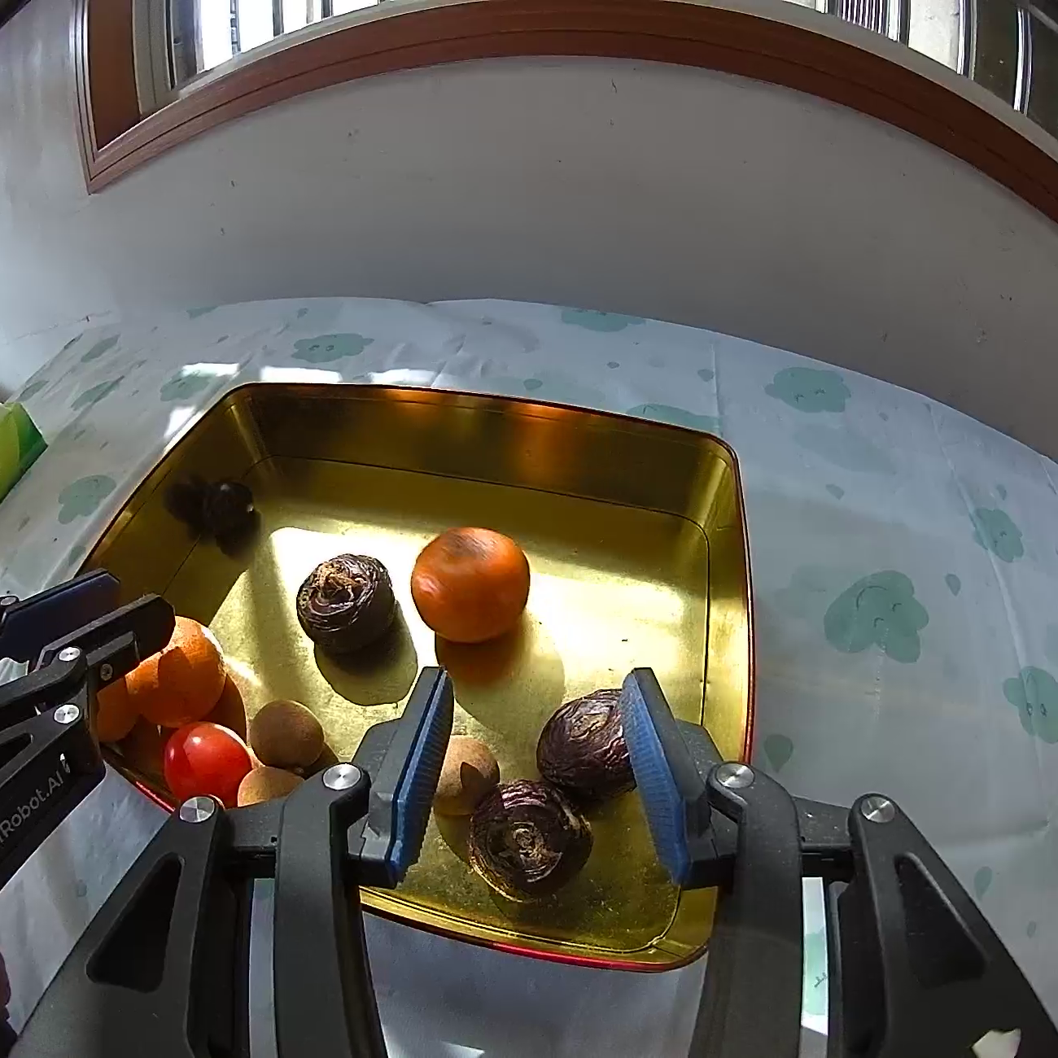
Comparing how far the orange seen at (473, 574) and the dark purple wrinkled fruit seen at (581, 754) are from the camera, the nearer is the dark purple wrinkled fruit.
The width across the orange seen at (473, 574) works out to 3.9 cm.
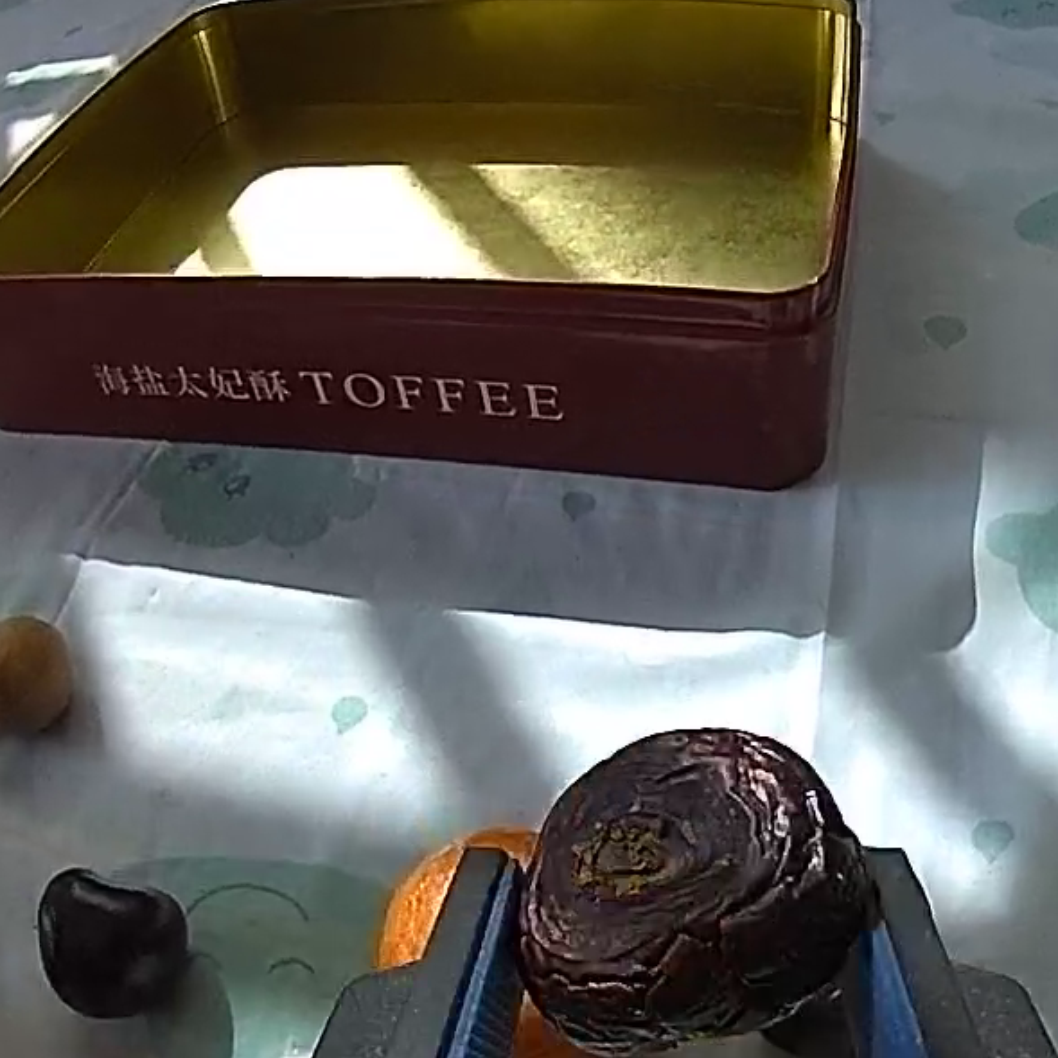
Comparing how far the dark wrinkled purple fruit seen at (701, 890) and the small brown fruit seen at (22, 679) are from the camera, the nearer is the dark wrinkled purple fruit.
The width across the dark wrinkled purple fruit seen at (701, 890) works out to 3.4 cm.
